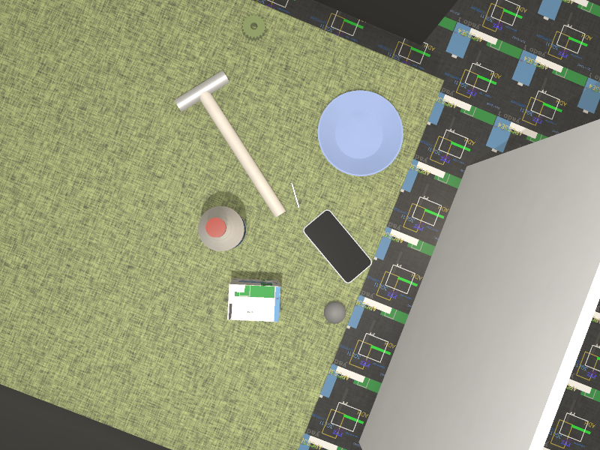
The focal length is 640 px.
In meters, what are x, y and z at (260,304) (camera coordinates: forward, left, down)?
(1.097, 0.067, 0.137)

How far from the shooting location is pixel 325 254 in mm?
1261

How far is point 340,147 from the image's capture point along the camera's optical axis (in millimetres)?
1271

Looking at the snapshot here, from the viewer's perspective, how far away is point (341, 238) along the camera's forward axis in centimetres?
126.3

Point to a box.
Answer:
[253, 300]

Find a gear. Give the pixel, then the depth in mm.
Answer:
[253, 22], 1252 mm

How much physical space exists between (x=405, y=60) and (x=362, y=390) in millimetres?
1022

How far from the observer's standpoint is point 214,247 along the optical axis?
1062 mm

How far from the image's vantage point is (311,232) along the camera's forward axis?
1.260m

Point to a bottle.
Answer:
(221, 229)

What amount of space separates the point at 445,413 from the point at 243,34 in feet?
2.925

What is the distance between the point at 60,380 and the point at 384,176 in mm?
745

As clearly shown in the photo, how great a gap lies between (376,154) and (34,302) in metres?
0.724

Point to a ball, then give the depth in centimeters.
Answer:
(334, 312), 122.5 centimeters

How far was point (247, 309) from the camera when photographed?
43.15 inches

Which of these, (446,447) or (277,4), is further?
(277,4)

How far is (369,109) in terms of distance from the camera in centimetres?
127.2

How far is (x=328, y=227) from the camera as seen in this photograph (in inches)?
49.69

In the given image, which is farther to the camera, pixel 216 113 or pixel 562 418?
pixel 562 418

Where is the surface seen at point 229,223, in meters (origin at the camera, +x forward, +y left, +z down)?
(1.031, 0.113, -0.003)

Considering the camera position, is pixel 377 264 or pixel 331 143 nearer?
pixel 331 143
